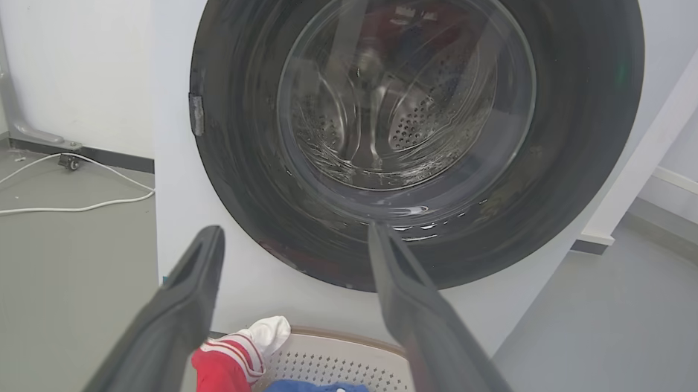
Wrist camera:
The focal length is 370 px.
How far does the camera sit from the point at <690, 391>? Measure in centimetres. Close to 84.7 centimetres.
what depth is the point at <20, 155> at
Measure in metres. Around 1.045 metres.
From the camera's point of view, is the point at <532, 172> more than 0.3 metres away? Yes
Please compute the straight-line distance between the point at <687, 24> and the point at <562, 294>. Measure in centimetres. ~83.6 centimetres
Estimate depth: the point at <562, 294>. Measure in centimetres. 106.9 centimetres from the camera.
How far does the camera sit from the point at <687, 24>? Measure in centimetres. I'd say 41.8 centimetres.
